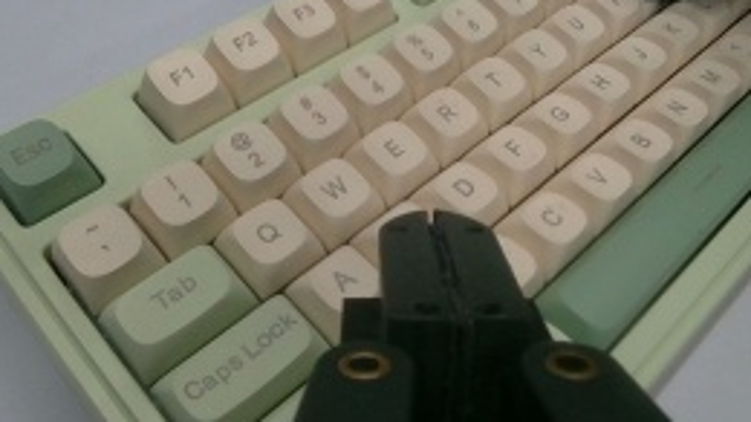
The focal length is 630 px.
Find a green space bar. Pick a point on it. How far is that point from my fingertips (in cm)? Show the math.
Where the fingertips would meet: at (417, 270), depth ≈ 11.4 cm
Green space bar: at (599, 293), depth ≈ 13.6 cm
Ahead = object depth - fingertip depth = 13.6 - 11.4 = 2.2 cm
Right of the fingertips ≈ 4.1 cm
Down from the fingertips ≈ 0.7 cm
Total distance = sqrt(ahead^2 + right^2 + down^2) = sqrt(2.2^2 + 4.1^2 + 0.7^2) = 4.7 cm
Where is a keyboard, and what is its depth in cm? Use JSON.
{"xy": [469, 79], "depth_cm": 16.7}
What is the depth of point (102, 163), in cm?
14.6
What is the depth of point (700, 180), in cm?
15.6
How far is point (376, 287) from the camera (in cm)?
13.1
